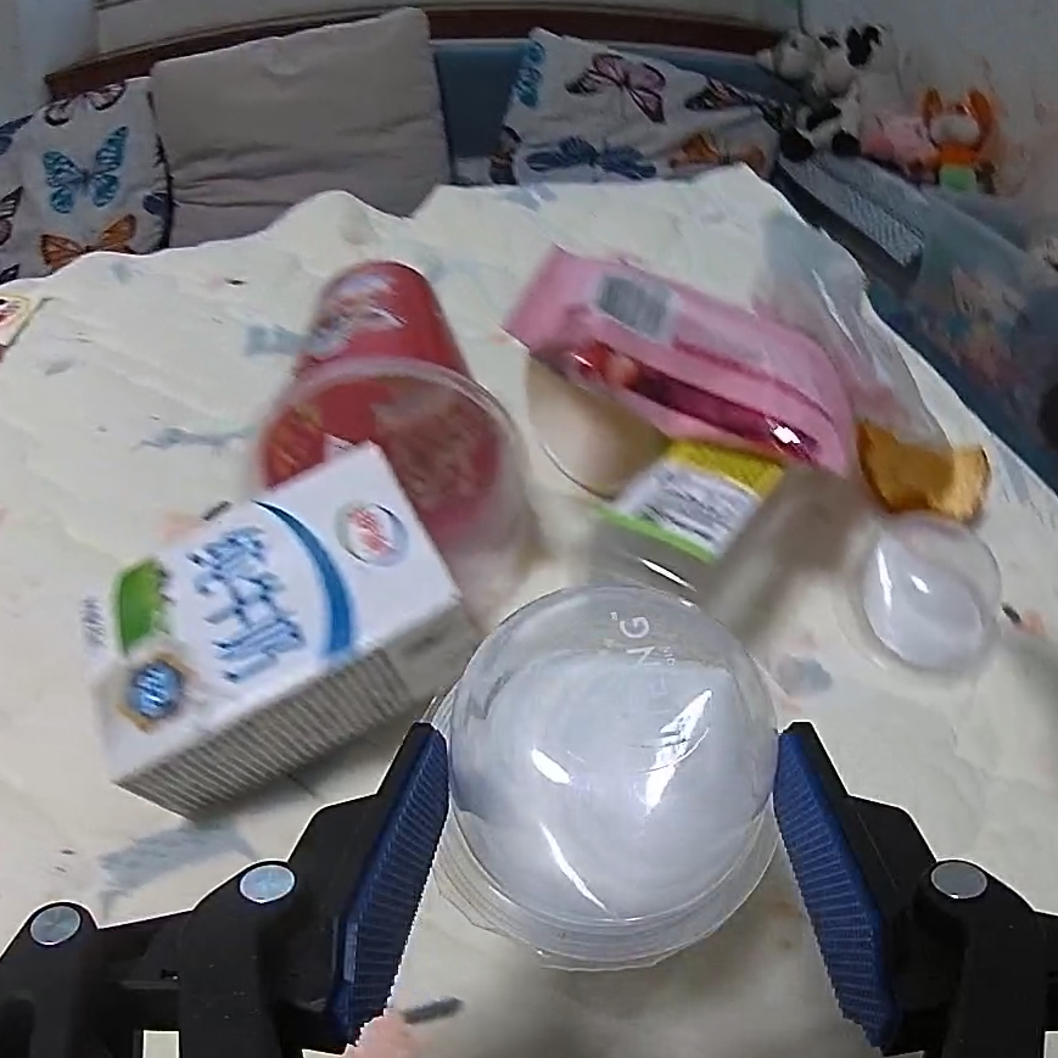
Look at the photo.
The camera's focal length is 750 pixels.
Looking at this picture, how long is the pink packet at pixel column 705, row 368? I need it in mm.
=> Roughly 117 mm.
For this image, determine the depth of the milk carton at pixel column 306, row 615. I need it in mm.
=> Roughly 182 mm.
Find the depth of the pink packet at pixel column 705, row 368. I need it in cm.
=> Roughly 23.8 cm.
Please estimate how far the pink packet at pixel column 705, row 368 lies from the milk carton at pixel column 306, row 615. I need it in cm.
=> Roughly 14.4 cm.
